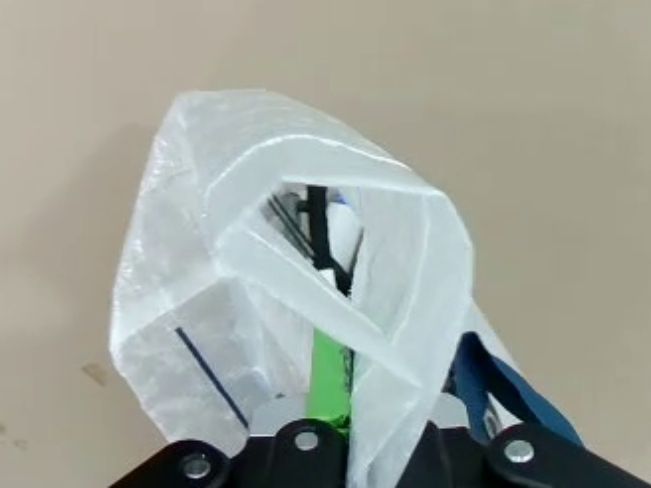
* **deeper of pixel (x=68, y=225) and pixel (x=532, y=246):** pixel (x=532, y=246)
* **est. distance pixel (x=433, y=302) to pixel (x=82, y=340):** 248 millimetres
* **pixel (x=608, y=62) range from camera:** 420 millimetres
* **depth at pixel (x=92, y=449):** 338 millimetres
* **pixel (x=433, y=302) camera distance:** 134 millimetres
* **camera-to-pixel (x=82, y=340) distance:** 337 millimetres
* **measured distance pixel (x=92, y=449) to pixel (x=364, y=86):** 234 millimetres
